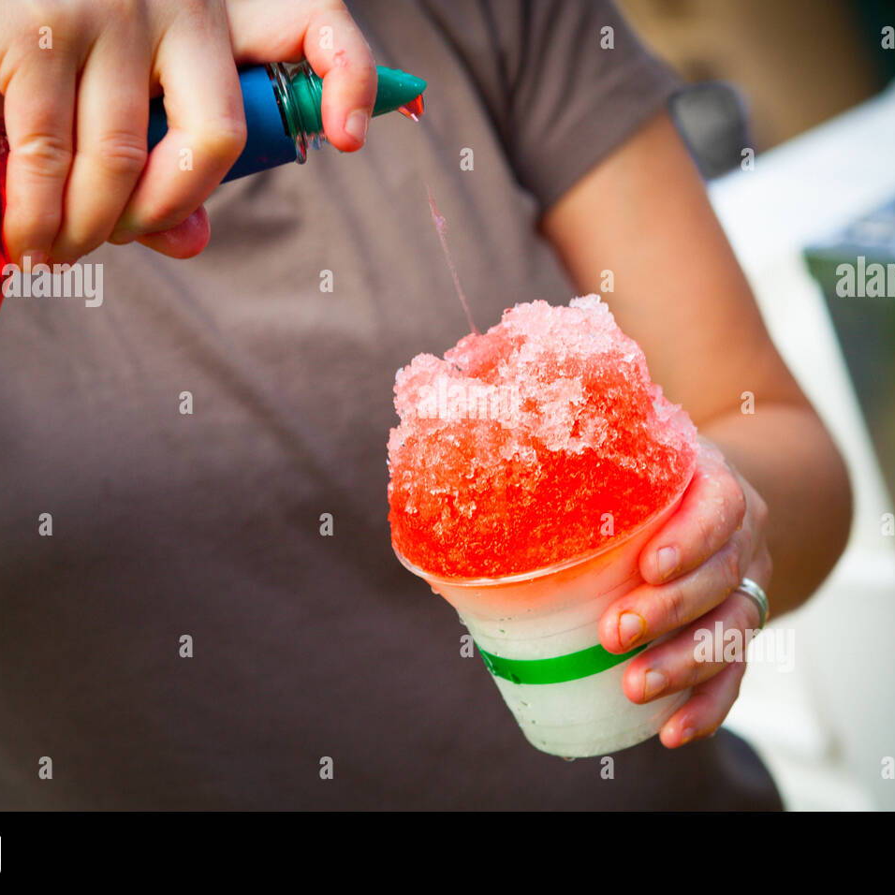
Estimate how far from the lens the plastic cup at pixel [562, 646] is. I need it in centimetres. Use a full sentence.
In camera coordinates, the plastic cup at pixel [562, 646] has a depth of 47.1 centimetres.
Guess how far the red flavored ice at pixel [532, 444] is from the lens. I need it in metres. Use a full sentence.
Relative to the camera, the red flavored ice at pixel [532, 444] sits at a depth of 0.449 metres.
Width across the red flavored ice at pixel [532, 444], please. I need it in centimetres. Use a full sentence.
The red flavored ice at pixel [532, 444] is approximately 9.5 centimetres in width.
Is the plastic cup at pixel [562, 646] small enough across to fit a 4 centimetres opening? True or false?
false
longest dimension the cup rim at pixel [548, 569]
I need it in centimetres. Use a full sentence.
From one end to the other, the cup rim at pixel [548, 569] is roughly 8.7 centimetres.
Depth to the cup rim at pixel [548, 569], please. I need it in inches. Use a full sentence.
Looking through the camera, the cup rim at pixel [548, 569] is about 17.6 inches away.
